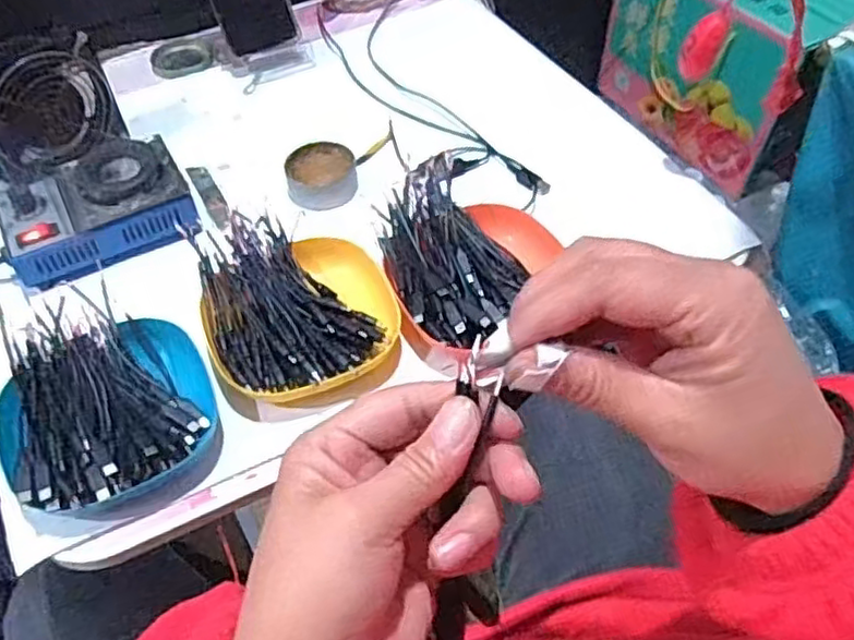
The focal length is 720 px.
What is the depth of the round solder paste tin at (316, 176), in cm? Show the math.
Edge pixels: (284, 175), (357, 175)
Physical span ≈ 6.6 cm
Apparent span = 357 − 284 = 73 px
Distance = focal length × physical span / apparent span = 720 × 6.6 / 73 = 65.1 cm
